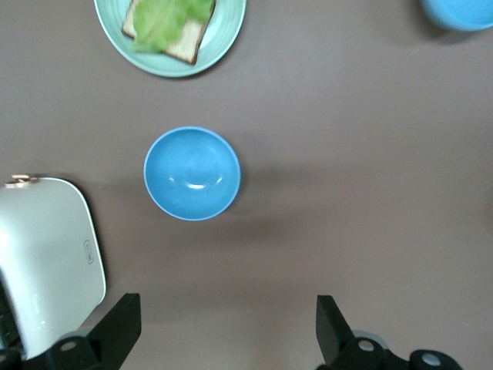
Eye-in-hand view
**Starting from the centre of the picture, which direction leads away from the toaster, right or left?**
Right

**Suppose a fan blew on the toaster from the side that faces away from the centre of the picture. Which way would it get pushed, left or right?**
Right

